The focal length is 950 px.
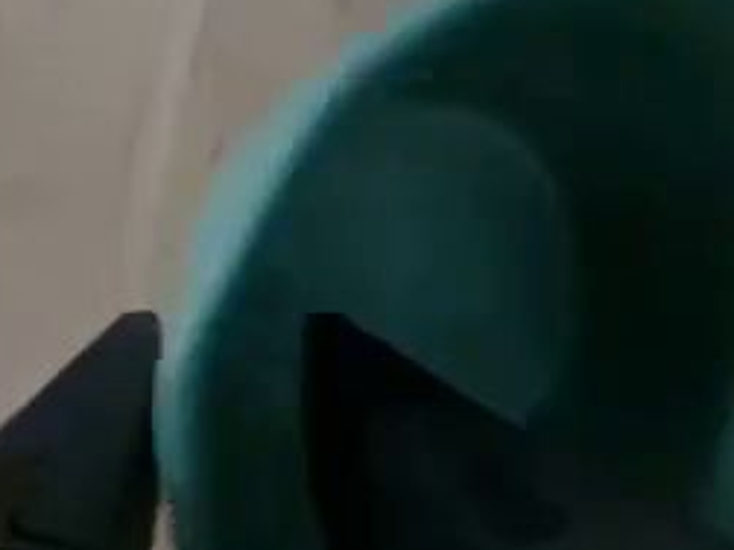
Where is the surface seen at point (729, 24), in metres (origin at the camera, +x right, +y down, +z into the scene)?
(0.036, -0.025, 0.103)

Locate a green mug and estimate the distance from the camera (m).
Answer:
(621, 244), 0.156 m

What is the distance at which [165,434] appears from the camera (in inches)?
3.19

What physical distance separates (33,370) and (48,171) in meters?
0.036

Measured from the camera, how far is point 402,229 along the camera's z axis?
0.515 feet

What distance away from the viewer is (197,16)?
0.158m

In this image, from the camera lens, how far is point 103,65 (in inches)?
6.13

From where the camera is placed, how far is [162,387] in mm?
82

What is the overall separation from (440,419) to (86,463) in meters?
0.030

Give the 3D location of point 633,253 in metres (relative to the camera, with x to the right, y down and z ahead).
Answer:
(0.039, -0.004, 0.154)

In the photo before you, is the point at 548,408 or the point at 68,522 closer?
the point at 68,522

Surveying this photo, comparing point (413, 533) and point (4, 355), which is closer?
point (413, 533)

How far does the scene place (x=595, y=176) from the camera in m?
0.152

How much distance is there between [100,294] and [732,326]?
3.81 inches

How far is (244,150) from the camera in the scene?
0.155 meters

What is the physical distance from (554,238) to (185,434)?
9.8 cm

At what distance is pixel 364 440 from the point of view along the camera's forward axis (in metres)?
0.085

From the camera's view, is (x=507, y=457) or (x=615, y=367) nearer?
(x=507, y=457)
